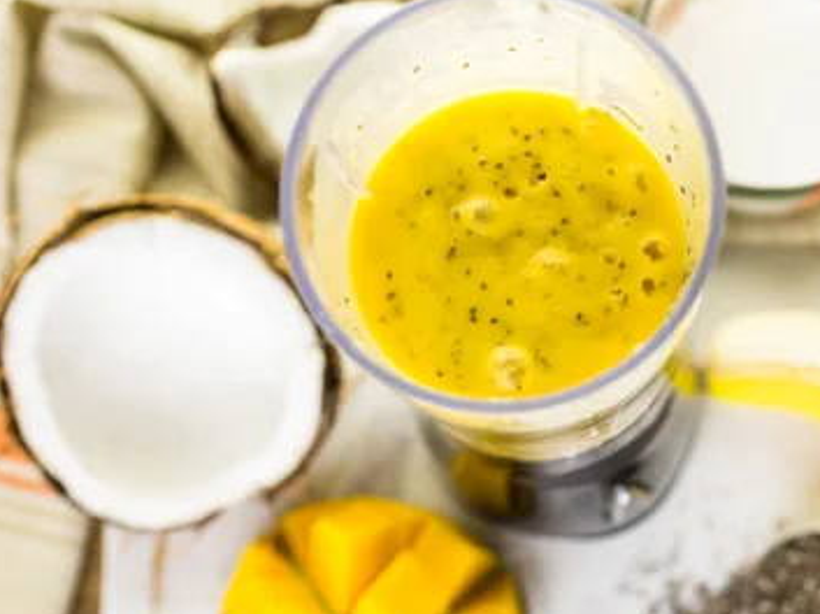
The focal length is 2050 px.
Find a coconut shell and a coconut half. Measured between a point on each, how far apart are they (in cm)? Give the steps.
Coconut shell: at (145, 208), depth ≈ 59.9 cm
Coconut half: at (163, 361), depth ≈ 63.5 cm
Offset across the image ≈ 4.3 cm
Depth offset = 63.5 - 59.9 = 3.6 cm
Distance = sqrt(offset across the image^2 + depth offset^2) = sqrt(4.3^2 + 3.6^2) = 5.6 cm
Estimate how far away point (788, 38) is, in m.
0.66
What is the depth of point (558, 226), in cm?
54.4
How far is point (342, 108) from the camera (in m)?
0.54
